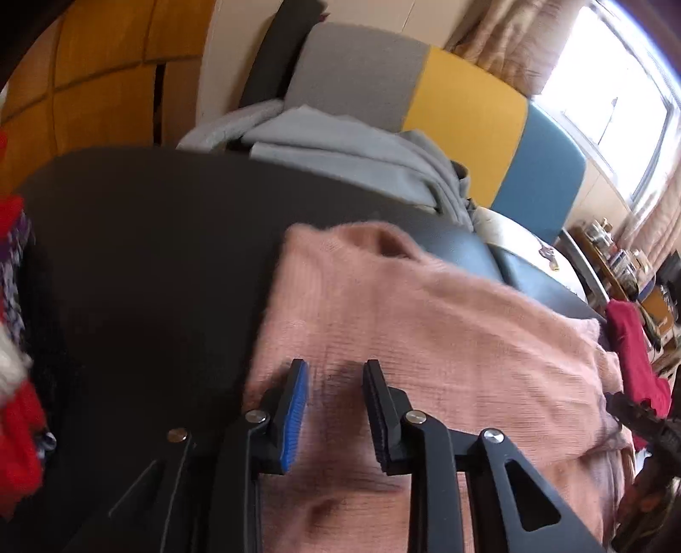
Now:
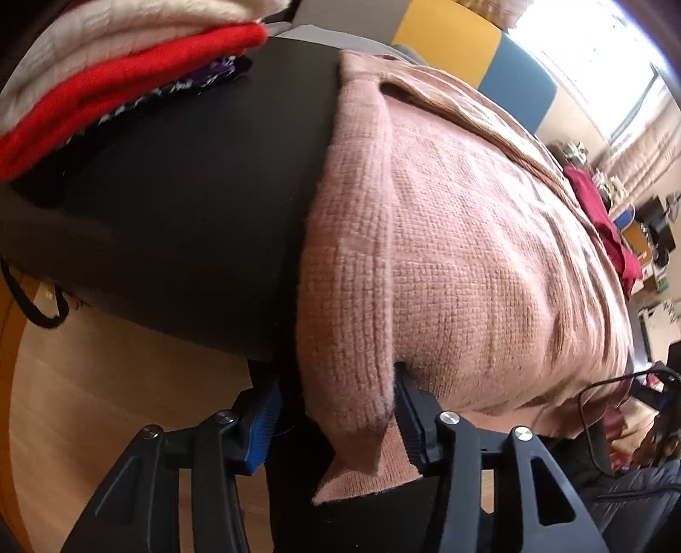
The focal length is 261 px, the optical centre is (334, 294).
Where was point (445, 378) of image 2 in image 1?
out of view
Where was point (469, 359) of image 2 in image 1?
out of view
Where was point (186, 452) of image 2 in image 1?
on the gripper
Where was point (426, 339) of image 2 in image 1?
out of view
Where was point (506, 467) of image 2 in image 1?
on the gripper
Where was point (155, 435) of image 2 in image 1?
on the gripper
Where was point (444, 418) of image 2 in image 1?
on the gripper
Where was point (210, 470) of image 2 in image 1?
on the gripper
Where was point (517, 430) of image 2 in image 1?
on the gripper
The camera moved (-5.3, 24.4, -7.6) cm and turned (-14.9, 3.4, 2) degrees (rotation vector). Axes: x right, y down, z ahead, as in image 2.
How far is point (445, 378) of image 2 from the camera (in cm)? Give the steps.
Match in image 1: out of view, so can't triangulate
Depth ≈ 9.8 cm
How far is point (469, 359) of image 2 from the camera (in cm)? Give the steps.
Match in image 1: out of view, so can't triangulate
Depth ≈ 9.8 cm
